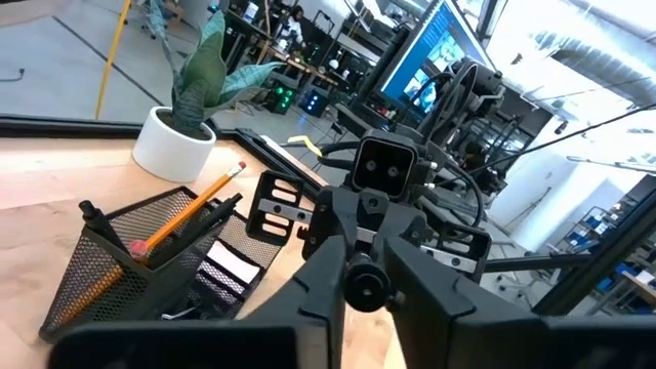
Is point (x=243, y=242) nearer than 23 inches to the camera or not? yes
What depth would a depth sensor at the camera report for point (x=240, y=191), in inches? Leave out the unit. 22.5
Depth of point (x=188, y=299) from the viewer, in inches? Leave out the unit. 11.9
Depth to point (x=201, y=305), please. Answer in inches. Leave out the unit. 12.0
With point (x=42, y=236) as zero, what's the depth of point (x=206, y=175), in inches? Leave out the unit. 10.3
Would you say point (x=517, y=182) lies more than 78 inches from where the camera is? yes
